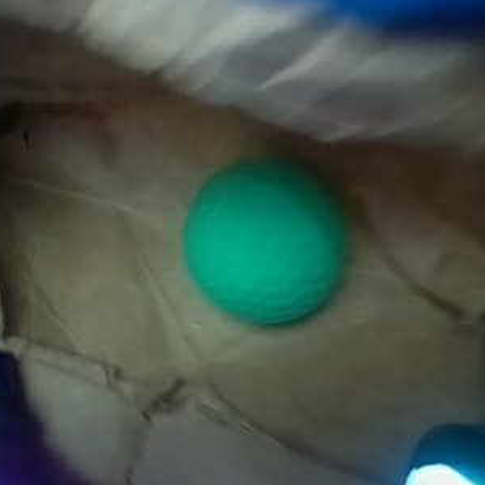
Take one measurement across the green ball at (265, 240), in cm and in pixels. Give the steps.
Real span: about 4.0 cm
Edge pixels: (192, 204), (342, 279)
Span in pixels = sqrt((342 - 192)^2 + (279 - 204)^2) = 168 px
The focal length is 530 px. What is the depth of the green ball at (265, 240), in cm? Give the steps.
Depth = focal length * real span / span in pixels = 530 * 4.0 / 168 = 12.6 cm
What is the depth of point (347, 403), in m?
0.131
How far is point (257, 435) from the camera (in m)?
0.131
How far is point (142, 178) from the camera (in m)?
0.148
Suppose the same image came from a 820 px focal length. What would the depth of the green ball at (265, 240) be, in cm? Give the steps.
Depth = focal length * real span / span in pixels = 820 * 4.0 / 168 = 19.5 cm
